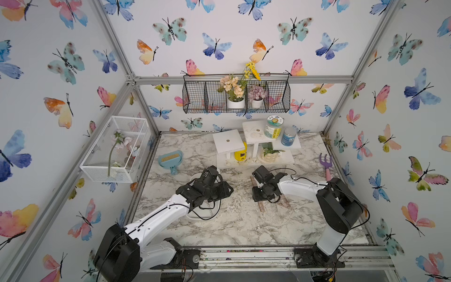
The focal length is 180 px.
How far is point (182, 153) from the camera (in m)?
1.12
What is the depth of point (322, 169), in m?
1.04
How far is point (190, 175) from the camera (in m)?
1.02
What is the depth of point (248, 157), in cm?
108.4
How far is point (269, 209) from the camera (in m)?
0.90
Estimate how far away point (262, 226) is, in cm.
84.4
